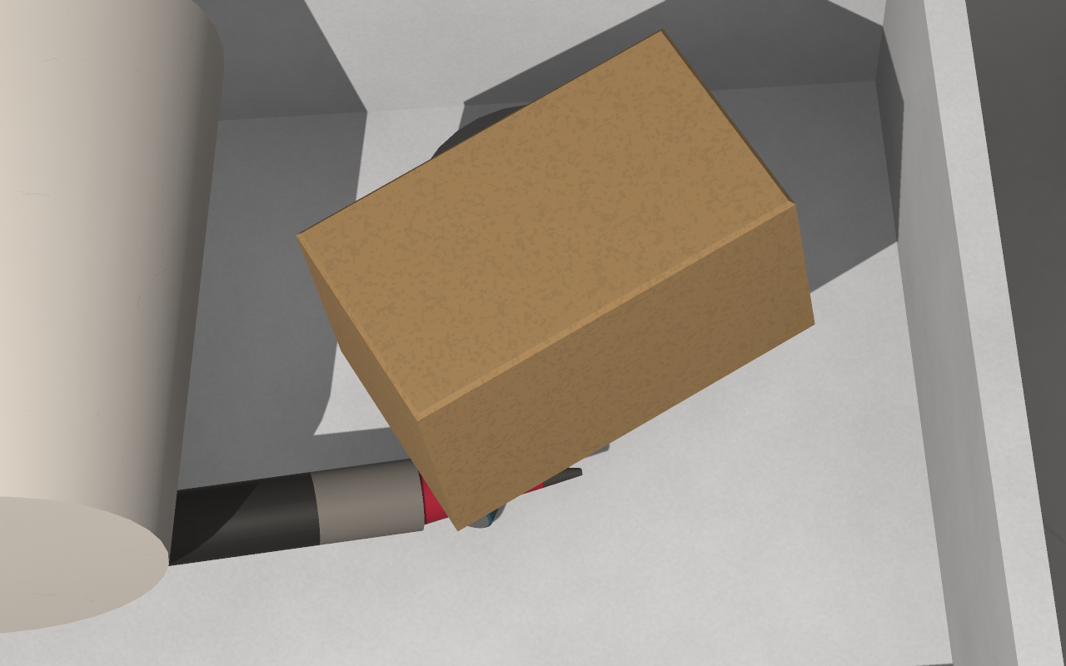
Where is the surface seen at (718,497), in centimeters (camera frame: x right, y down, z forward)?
(3.4, 3.1, 67.8)

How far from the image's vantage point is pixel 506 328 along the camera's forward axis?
1.981 ft

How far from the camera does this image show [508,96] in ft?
2.355

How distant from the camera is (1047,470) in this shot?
0.683 meters

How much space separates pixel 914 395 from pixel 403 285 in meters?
0.122

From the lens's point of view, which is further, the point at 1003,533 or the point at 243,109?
the point at 243,109

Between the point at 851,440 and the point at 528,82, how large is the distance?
97mm

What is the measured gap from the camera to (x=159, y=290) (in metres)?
0.606

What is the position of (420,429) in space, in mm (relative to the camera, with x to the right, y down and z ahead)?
(-18, 16, 601)

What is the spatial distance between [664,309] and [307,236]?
6.2 centimetres

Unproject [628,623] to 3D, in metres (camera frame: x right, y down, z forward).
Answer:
(0.017, 0.053, 0.665)

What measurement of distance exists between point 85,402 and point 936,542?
172 mm

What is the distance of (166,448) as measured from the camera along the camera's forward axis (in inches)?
23.78

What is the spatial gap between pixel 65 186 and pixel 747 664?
15.7cm

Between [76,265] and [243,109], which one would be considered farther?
[243,109]

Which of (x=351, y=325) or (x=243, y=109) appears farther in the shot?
(x=243, y=109)

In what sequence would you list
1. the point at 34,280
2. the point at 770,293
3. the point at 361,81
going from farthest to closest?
the point at 361,81
the point at 770,293
the point at 34,280

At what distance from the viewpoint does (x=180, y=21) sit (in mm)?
622

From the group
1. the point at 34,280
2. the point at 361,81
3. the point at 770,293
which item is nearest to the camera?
the point at 34,280

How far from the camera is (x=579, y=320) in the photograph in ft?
1.977

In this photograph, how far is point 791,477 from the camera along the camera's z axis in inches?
26.75

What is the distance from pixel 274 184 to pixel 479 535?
0.086 metres

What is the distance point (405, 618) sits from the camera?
666mm
